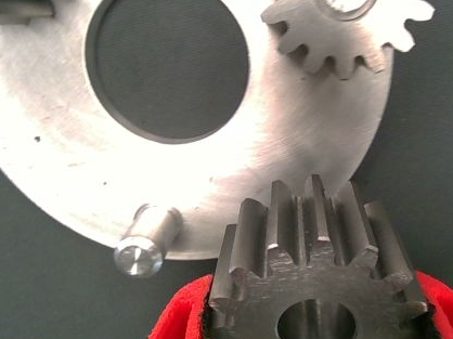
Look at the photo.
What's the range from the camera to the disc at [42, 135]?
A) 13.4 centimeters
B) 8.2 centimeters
A
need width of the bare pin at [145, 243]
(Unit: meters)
0.013 meters.
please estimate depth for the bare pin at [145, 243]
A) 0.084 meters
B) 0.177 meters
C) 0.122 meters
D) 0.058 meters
C
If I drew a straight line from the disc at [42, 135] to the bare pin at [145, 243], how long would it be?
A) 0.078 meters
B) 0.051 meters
B
